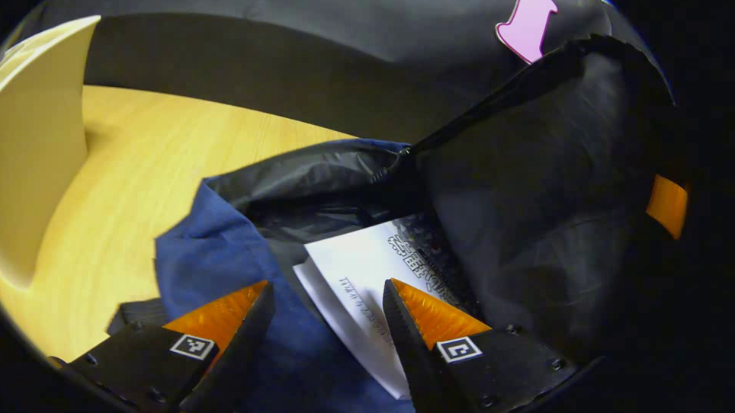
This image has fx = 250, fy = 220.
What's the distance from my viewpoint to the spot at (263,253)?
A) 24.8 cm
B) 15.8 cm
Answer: B
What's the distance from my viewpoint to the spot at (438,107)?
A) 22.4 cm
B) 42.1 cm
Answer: B
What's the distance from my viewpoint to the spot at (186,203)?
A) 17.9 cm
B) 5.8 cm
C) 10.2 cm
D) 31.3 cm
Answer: A
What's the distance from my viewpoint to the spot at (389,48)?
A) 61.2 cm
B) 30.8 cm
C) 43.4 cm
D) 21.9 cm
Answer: B
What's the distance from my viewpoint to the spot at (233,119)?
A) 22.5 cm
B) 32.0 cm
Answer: B
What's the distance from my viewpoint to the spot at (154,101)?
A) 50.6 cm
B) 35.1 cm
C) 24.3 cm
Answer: C
